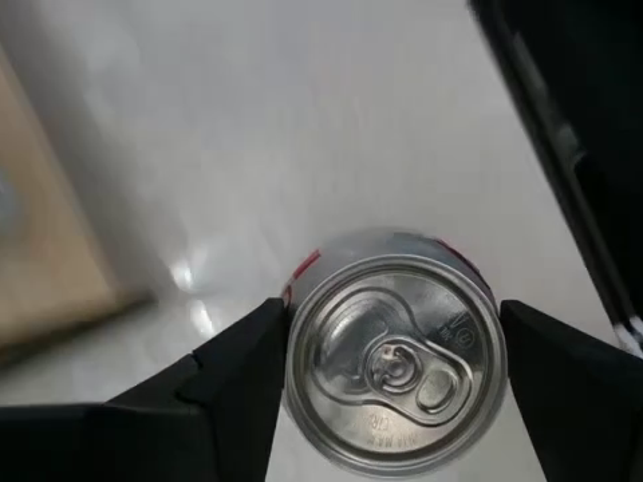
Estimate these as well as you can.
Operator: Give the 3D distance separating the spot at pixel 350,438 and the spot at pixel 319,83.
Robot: 7.9 inches
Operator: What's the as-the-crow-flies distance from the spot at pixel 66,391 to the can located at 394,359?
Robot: 8.1 inches
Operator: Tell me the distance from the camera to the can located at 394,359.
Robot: 3.8 inches
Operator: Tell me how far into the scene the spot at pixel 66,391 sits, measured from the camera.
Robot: 9.1 inches
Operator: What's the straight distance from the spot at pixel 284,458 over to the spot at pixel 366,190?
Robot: 6.0 inches
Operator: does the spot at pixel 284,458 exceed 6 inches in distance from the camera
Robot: yes
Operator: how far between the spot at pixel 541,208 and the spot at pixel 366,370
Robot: 7.5 inches
